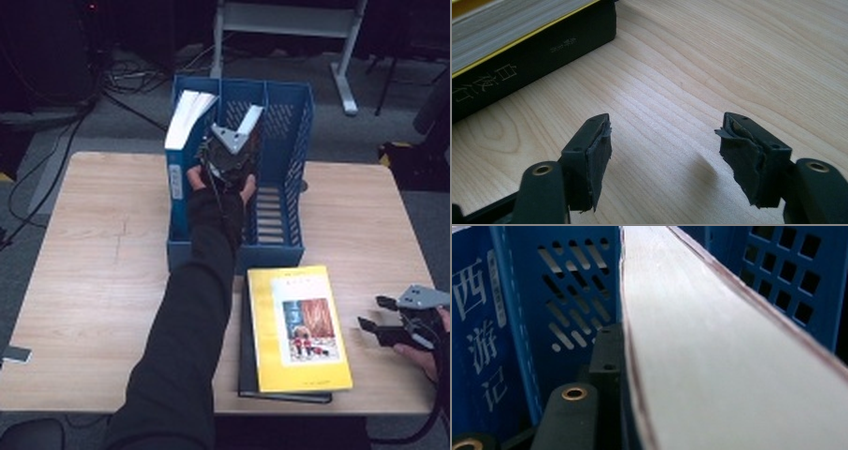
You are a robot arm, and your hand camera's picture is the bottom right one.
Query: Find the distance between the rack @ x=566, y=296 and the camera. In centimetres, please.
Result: 21.1 centimetres
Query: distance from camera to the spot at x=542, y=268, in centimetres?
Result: 19.6 centimetres
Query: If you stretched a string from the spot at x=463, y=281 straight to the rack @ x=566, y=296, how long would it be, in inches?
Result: 3.3 inches
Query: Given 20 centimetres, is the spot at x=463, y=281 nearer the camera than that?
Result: Yes
